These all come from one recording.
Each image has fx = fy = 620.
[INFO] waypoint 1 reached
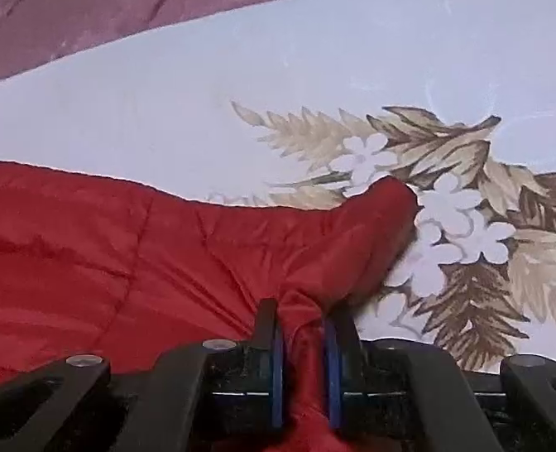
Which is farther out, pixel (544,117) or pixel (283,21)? Pixel (283,21)
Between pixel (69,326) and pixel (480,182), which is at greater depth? Pixel (480,182)
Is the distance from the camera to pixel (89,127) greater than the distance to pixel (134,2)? No
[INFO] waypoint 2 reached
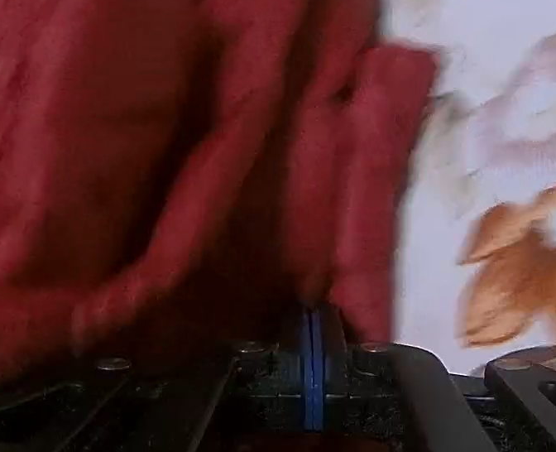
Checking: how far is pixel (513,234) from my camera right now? About 0.14 metres
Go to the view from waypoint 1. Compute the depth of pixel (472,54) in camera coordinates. About 0.23 metres
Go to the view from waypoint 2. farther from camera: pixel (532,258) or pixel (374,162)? Pixel (374,162)
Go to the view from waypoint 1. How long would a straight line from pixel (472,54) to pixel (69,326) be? About 0.18 metres
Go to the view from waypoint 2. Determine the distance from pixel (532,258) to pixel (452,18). About 0.09 metres
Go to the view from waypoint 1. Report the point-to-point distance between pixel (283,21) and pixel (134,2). About 0.83 metres
